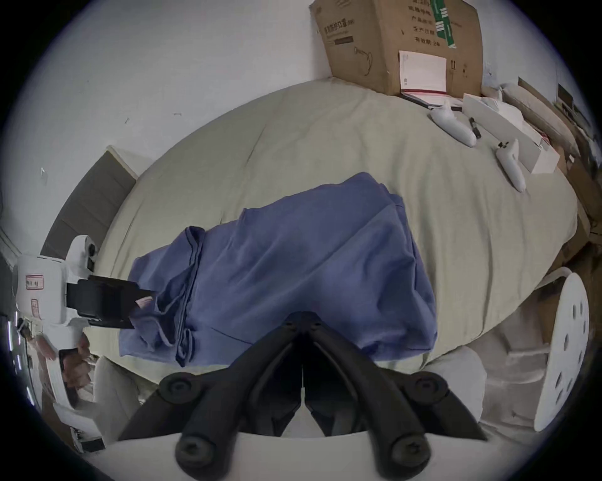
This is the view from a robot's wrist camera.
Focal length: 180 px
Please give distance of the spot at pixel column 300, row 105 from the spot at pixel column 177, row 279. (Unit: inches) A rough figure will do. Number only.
22
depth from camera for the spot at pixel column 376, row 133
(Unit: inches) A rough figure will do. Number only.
11
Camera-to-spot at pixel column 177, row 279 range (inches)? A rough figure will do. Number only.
9
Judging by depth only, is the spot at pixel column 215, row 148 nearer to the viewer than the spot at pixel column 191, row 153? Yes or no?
Yes
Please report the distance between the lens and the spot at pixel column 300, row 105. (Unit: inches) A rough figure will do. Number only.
18
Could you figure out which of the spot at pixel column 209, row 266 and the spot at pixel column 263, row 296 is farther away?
spot at pixel column 209, row 266
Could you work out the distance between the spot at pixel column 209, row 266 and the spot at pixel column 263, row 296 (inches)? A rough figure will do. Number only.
4
